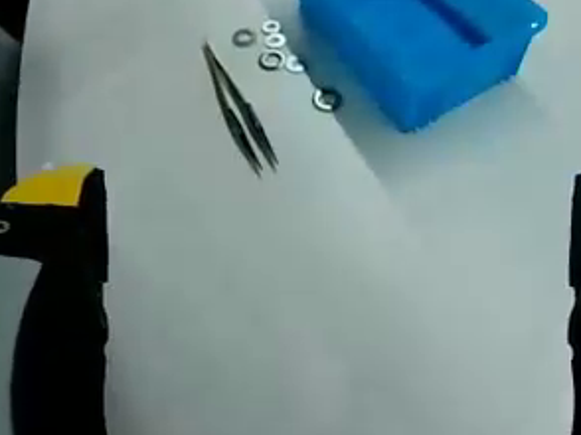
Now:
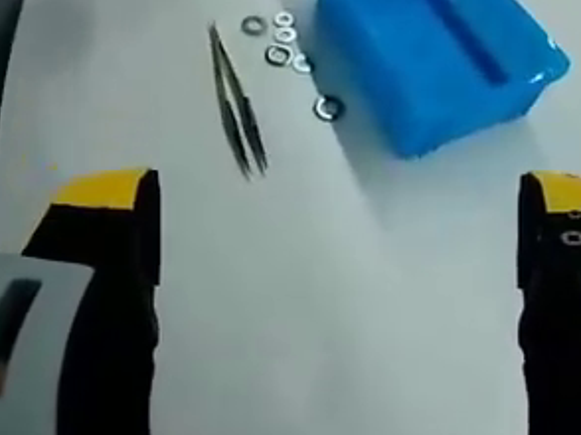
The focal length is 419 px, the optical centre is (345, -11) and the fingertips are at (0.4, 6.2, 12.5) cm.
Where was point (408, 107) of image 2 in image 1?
[401, 83]
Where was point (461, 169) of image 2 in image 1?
[462, 133]
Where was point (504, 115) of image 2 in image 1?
[497, 77]
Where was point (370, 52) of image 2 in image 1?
[356, 39]
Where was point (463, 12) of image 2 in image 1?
out of view
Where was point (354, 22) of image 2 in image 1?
[337, 15]
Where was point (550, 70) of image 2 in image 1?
[531, 25]
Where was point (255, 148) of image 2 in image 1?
[263, 147]
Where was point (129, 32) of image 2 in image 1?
[124, 60]
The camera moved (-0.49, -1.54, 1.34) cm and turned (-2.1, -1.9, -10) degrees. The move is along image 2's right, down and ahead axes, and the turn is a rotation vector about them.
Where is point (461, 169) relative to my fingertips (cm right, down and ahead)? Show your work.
Same point in image 1: (462, 133)
Lens distortion: too large to triangulate
Estimated depth ~ 23.0 cm
Right of the camera ~ 7.0 cm
Down from the camera ~ 10.9 cm
Offset = (right, down, depth) - fingertips = (7.0, 10.9, 23.0) - (0.4, 6.2, 12.5) = (6.6, 4.7, 10.5) cm
Between the fingers? no
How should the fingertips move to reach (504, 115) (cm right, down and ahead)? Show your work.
Same point in image 1: (497, 77)
Lens distortion: too large to triangulate
Estimated depth ~ 24.8 cm
Right of the camera ~ 10.3 cm
Down from the camera ~ 8.2 cm
Offset = (right, down, depth) - fingertips = (10.3, 8.2, 24.8) - (0.4, 6.2, 12.5) = (9.9, 2.0, 12.3) cm
Between the fingers? no
